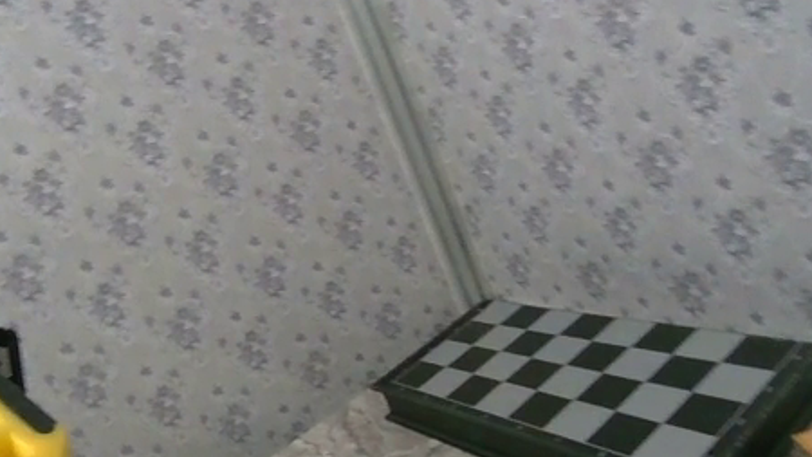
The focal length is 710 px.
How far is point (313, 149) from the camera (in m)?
0.83
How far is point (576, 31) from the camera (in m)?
0.62
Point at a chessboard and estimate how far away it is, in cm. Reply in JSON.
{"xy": [650, 419], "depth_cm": 51.5}
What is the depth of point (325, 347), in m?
0.86
